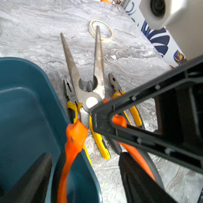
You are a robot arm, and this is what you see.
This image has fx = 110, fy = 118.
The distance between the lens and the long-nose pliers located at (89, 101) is 103 mm.
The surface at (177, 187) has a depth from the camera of 287 mm.
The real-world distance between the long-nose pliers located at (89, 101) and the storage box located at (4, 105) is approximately 168 mm.
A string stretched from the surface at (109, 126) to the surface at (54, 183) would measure 66 mm.
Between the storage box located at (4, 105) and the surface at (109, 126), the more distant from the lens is the storage box located at (4, 105).
